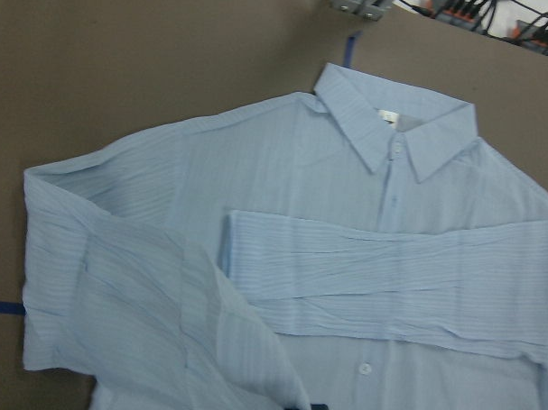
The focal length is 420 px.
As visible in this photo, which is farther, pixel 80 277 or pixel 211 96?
pixel 211 96

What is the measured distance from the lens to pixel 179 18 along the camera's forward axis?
0.443 m

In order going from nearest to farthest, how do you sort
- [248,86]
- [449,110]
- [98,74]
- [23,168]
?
1. [23,168]
2. [98,74]
3. [248,86]
4. [449,110]

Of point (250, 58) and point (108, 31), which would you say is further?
point (250, 58)

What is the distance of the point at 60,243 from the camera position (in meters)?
0.358

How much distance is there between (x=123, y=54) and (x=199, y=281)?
0.254 m

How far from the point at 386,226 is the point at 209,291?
0.258 m

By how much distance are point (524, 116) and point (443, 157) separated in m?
0.155

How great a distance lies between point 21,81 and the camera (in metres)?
0.393

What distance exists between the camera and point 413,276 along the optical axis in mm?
487

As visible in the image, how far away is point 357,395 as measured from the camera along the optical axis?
0.451 meters

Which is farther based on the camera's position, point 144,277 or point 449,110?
point 449,110

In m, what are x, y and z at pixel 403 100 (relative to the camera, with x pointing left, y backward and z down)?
(-0.157, -0.511, -0.128)

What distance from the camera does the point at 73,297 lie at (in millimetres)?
360

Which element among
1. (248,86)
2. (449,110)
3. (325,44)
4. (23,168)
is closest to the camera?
(23,168)

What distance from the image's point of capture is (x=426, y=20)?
1.755ft

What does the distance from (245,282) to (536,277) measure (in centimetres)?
38.1

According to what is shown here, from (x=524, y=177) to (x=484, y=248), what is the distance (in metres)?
0.119

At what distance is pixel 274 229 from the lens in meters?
0.447

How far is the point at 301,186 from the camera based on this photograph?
46.1cm

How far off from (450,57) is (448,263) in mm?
265

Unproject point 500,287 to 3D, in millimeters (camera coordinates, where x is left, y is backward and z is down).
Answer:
(-283, -523, 103)

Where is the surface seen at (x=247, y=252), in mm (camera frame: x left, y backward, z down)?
(27, -436, 50)
